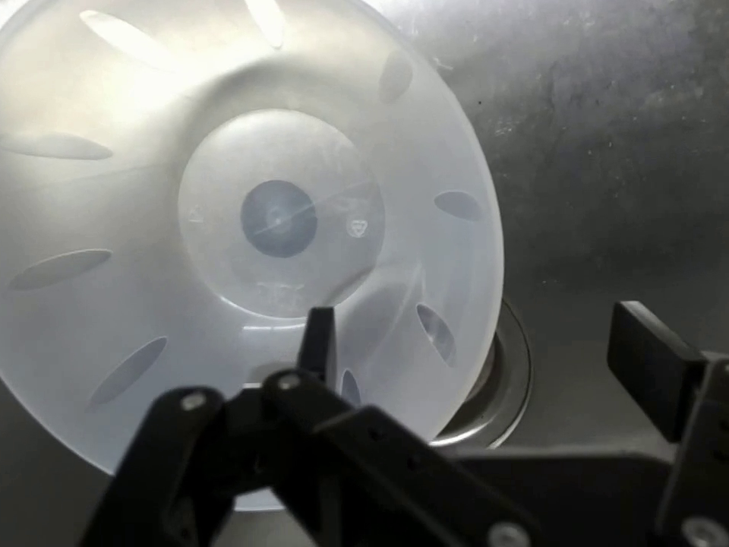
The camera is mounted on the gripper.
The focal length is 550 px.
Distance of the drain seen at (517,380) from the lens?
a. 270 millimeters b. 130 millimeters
a. 270 millimeters
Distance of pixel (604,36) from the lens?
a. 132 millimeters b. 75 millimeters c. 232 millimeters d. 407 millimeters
c. 232 millimeters
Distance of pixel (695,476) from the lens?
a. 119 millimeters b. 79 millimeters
b. 79 millimeters
